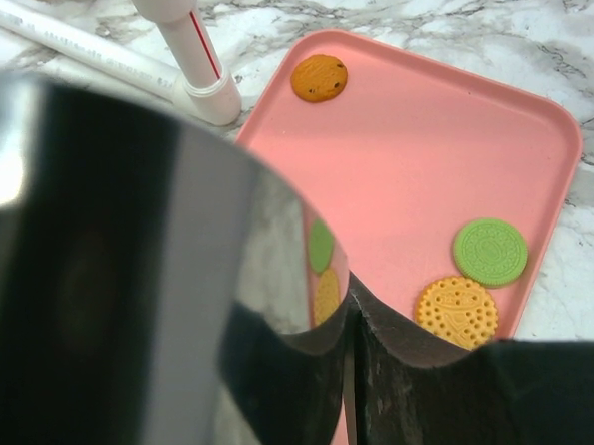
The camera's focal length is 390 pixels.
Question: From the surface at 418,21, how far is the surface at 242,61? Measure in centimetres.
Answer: roughly 14.8 centimetres

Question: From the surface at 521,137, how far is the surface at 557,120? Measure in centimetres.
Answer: roughly 2.7 centimetres

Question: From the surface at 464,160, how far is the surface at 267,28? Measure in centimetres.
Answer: roughly 19.8 centimetres

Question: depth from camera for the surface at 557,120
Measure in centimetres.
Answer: Its depth is about 27.4 centimetres.

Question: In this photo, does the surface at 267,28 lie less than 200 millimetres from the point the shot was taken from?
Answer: nope

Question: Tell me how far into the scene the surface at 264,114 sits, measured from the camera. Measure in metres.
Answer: The camera is 0.306 metres from the surface at 264,114.

